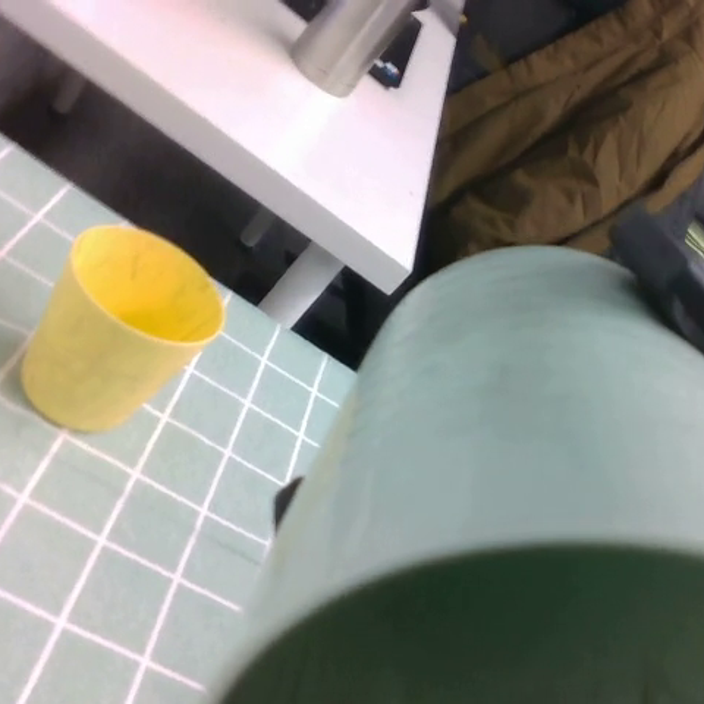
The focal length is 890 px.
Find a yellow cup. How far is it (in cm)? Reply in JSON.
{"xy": [116, 330], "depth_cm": 39.2}
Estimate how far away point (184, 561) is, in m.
0.436
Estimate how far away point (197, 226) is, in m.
1.877
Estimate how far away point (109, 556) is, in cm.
41.0
